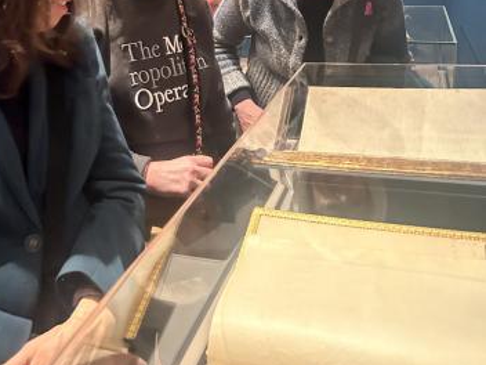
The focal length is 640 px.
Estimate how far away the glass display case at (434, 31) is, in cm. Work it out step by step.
Endpoints: (431, 5), (431, 63)
True span ≈ 21.9 cm
Apparent span = 63 - 5 = 58 px
Distance from the camera = focal length * true span / apparent span = 640 * 21.9 / 58 = 241.7 cm
